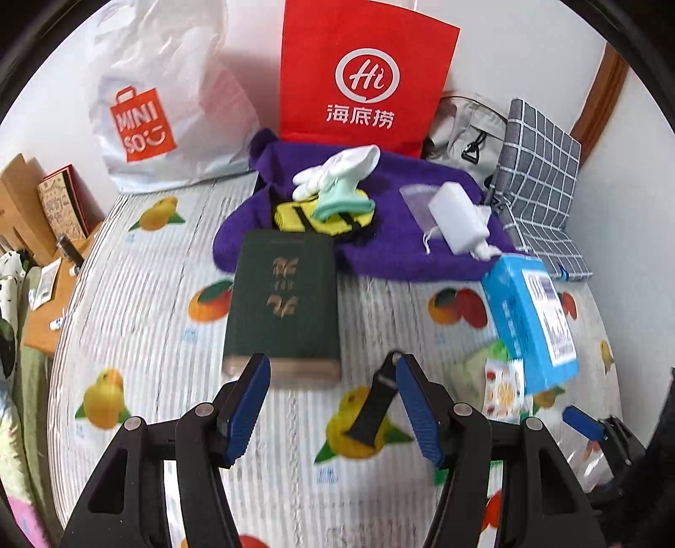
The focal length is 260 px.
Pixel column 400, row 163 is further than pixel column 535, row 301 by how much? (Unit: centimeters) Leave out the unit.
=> 14.1
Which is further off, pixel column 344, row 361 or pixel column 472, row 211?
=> pixel column 472, row 211
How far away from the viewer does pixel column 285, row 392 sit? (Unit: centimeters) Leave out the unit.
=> 20.3
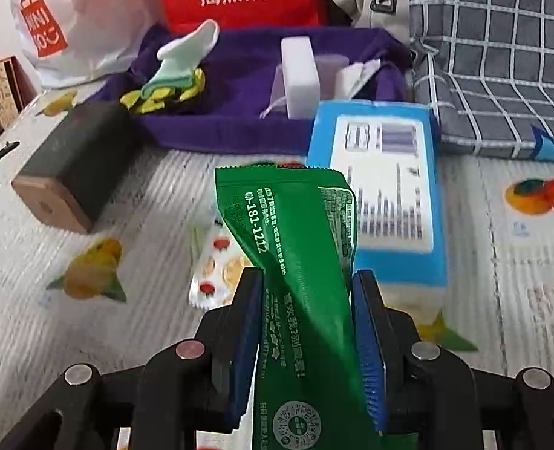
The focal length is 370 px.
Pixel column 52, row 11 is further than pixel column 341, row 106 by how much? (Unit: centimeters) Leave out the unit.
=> 11.0
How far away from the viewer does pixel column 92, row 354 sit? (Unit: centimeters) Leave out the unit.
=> 23.9
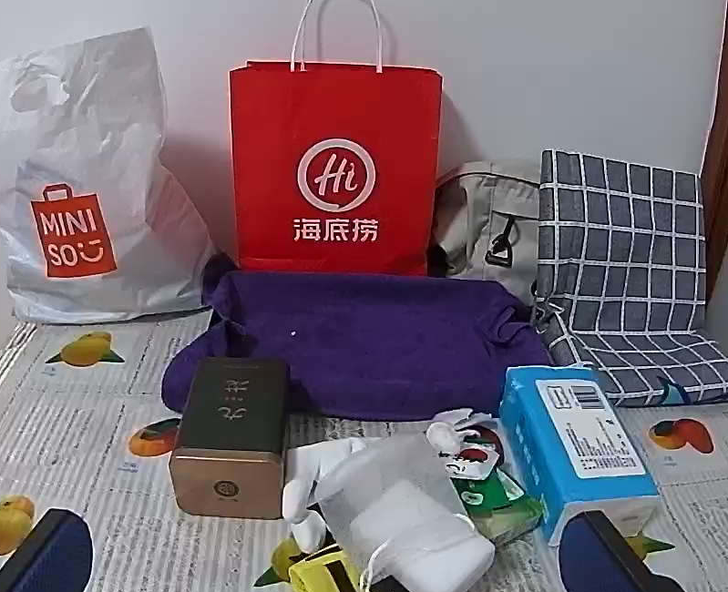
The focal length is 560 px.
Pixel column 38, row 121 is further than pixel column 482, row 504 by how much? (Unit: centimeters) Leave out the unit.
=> 7.9
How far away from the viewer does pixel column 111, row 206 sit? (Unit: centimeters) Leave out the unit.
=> 50.7
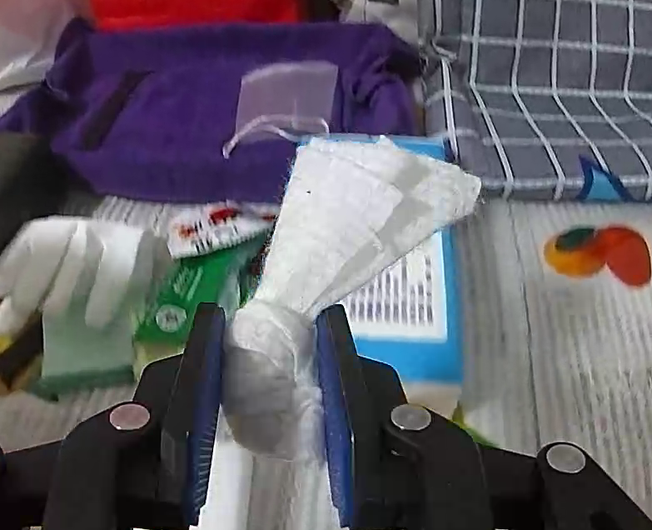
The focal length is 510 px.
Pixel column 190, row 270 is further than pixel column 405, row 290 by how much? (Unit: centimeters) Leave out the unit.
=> 5.3
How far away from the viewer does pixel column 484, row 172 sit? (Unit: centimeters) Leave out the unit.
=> 32.9
